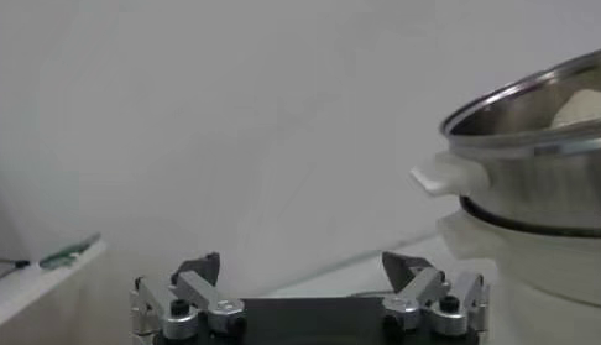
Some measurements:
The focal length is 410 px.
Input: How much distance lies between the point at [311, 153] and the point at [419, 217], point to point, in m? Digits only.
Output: 0.213
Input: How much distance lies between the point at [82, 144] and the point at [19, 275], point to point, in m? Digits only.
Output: 0.240
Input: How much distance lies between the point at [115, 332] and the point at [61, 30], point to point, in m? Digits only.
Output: 0.567
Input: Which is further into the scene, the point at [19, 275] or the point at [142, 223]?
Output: point at [142, 223]
